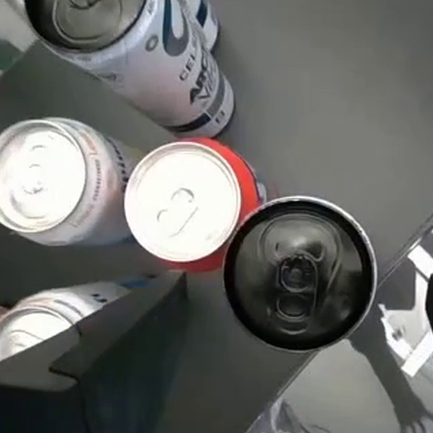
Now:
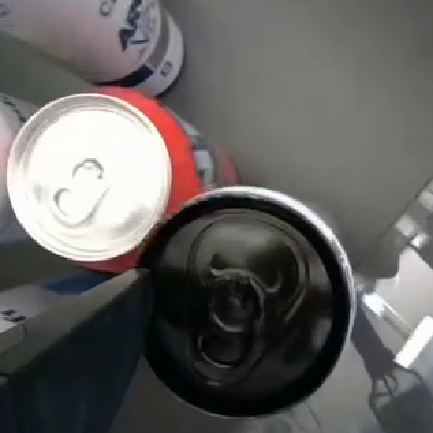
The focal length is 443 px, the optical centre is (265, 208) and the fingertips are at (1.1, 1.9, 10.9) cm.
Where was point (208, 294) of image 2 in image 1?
[276, 268]
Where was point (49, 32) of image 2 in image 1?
[144, 91]
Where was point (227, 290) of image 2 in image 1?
[289, 264]
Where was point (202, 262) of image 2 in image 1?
[269, 248]
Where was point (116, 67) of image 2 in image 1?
[184, 115]
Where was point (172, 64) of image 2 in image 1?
[225, 113]
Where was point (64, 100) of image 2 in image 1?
[168, 146]
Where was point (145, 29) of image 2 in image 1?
[208, 88]
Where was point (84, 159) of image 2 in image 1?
[179, 188]
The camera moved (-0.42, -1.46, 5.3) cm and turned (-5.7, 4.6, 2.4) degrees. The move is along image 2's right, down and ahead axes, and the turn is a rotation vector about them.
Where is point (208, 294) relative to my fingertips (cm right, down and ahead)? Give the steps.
Match in image 1: (276, 268)
Lens distortion: small
With the camera's turn undone = (276, 268) rotated by (5.7, -4.6, -2.4) degrees = (242, 224)
Disparity in y = 224 - 294 = -70 px
Pixels from centre = 224 - 208 = 16 px
Depth = (focal length · move down - pixels from centre · move ahead) / disparity = (443 · (-1.46) - 16 · 5.3) / (-70) = (-646.78 - 84.8) / (-70) = -731.58 / (-70) = 10.5 cm
Right of the camera = (x - centre x) · depth / focal length = (208 - 265) · 10.5 / 443 = -1.4 cm
Down from the camera = (y - centre y) · depth / focal length = (294 - 208) · 10.5 / 443 = 2.0 cm
Offset = (right, down, depth) - fingertips = (-1.4, 2.0, 10.5) - (1.1, 1.9, 10.9) = (-2.5, 0.1, -0.4) cm
Between the fingers? maybe
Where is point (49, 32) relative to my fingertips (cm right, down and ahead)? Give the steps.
Match in image 1: (144, 91)
Lens distortion: small
With the camera's turn undone = (144, 91) rotated by (5.7, -4.6, -2.4) degrees = (94, 45)
Disparity in x = 94 - 49 = 45 px
Pixels from centre = 94 - 265 = -171 px
Depth = (focal length · move right - pixels from centre · move ahead) / disparity = (443 · (-0.42) - (-171) · 5.3) / 45 = (-186.06 - (-906.3)) / 45 = 720.24 / 45 = 16.0 cm
Right of the camera = (x - centre x) · depth / focal length = (49 - 265) · 16.0 / 443 = -7.8 cm
Down from the camera = (y - centre y) · depth / focal length = (32 - 208) · 16.0 / 443 = -6.4 cm
Offset = (right, down, depth) - fingertips = (-7.8, -6.4, 16.0) - (1.1, 1.9, 10.9) = (-8.9, -8.3, 5.1) cm
Between the fingers? no
